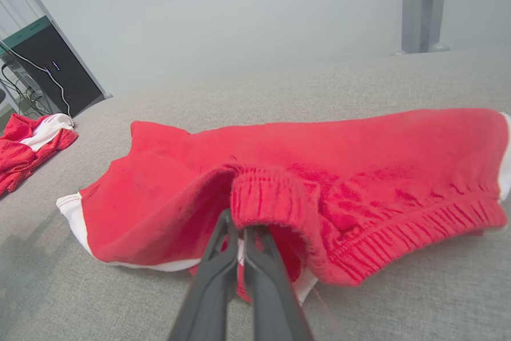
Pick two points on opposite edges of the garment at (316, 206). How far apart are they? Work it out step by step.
Physical size ≈ 34.4 cm
Edges: (66, 217), (502, 199)
Size in pixels = √((502 − 66)² + (217 − 199)²) = 436 px
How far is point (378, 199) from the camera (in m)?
0.16
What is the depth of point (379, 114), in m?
0.25
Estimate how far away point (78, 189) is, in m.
0.34
